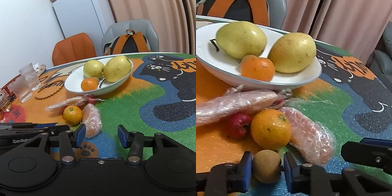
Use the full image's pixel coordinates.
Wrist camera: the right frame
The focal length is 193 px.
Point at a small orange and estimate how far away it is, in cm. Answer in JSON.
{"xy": [257, 68], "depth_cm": 22.9}
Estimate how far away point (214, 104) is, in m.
0.173
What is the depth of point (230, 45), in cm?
26.9
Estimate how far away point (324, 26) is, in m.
1.576
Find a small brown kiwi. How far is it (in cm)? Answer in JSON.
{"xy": [267, 166], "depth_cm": 13.9}
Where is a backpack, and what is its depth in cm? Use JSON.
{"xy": [240, 3], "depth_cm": 69.3}
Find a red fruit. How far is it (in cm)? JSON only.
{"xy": [239, 125], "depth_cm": 17.7}
